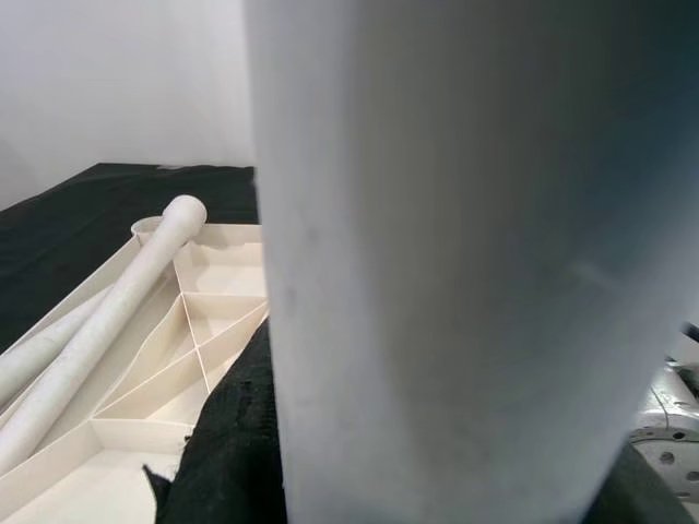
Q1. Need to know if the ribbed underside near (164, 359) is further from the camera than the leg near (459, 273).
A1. yes

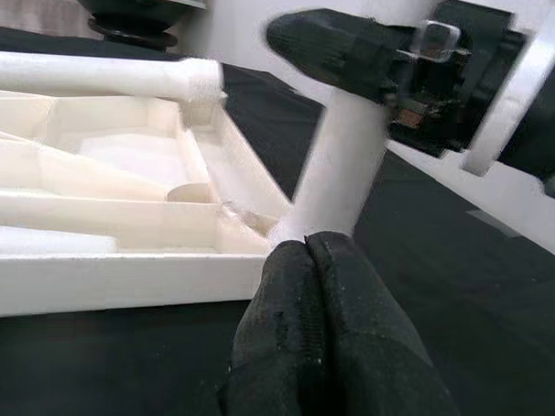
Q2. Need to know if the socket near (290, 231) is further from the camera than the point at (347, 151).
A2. yes

